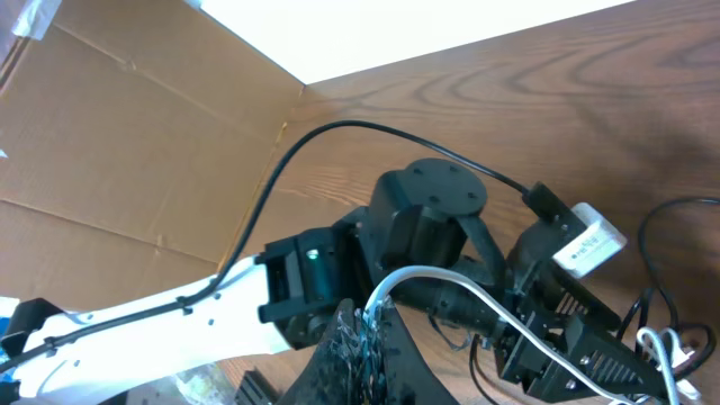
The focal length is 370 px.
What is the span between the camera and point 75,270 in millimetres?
851

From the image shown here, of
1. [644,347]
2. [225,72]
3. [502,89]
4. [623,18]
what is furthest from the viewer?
[225,72]

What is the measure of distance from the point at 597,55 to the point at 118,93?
965 millimetres

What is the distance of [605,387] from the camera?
0.810 feet

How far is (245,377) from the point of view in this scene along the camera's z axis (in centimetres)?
73.8

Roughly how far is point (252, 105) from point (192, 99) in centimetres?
16.4

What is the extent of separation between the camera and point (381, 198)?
0.801 ft

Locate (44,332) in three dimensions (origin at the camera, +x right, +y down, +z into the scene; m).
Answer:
(-0.220, 0.093, 0.254)

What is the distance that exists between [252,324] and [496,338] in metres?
0.18

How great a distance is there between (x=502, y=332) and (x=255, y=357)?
64.4 centimetres

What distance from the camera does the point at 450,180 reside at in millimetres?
250

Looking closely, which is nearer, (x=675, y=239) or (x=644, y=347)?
(x=644, y=347)

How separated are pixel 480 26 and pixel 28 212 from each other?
39.31 inches

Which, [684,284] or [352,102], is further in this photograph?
[352,102]

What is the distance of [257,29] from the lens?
939mm

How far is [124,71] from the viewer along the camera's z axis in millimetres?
858

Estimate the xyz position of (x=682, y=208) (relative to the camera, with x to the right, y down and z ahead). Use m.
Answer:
(0.326, 0.008, 0.361)

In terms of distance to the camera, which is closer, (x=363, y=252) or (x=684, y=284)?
(x=363, y=252)

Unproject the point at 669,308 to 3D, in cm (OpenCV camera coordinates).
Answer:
(29.1, 10.0, 33.6)

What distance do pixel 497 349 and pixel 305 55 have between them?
883mm

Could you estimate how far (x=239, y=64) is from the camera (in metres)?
1.02

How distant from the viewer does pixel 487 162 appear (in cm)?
54.7

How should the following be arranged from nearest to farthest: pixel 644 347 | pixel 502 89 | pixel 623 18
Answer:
1. pixel 644 347
2. pixel 623 18
3. pixel 502 89
